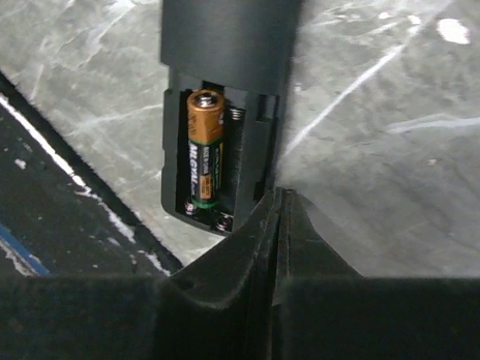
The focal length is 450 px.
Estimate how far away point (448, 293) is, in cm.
3.3
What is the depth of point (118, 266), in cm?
19.4
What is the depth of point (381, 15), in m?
0.120
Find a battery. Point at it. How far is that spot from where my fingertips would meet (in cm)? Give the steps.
Where the fingertips would meet: at (282, 200), depth ≈ 14.9 cm
Battery: at (205, 99), depth ≈ 13.3 cm
Ahead = object depth - fingertip depth = 13.3 - 14.9 = -1.6 cm
Right of the fingertips ≈ -2.2 cm
Down from the fingertips ≈ -3.2 cm
Straight-line distance = sqrt(ahead^2 + right^2 + down^2) = sqrt((-1.6)^2 + (-2.2)^2 + (-3.2)^2) = 4.2 cm
